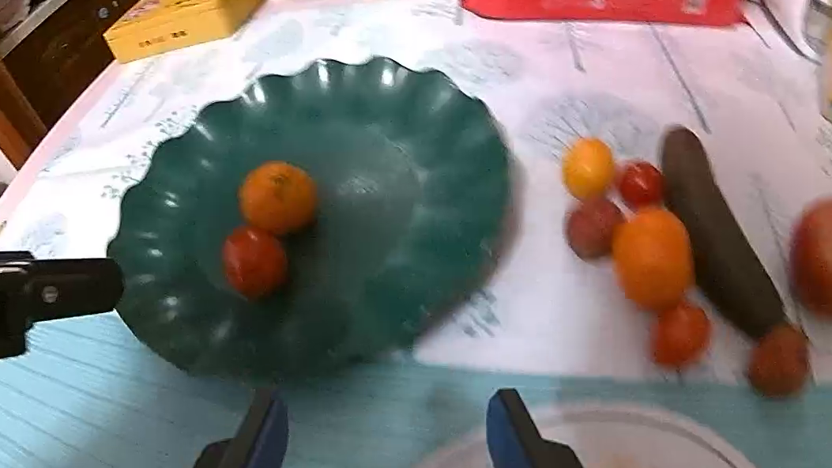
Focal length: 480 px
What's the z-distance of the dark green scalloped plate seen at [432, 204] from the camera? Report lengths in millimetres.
264 mm.
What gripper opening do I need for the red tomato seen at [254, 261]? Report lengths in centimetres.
3.3 cm.
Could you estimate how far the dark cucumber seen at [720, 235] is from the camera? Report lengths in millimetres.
193 mm.
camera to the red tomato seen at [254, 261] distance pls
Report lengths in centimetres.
23.3 cm.
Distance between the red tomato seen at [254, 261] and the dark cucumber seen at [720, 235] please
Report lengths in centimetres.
23.0 cm.
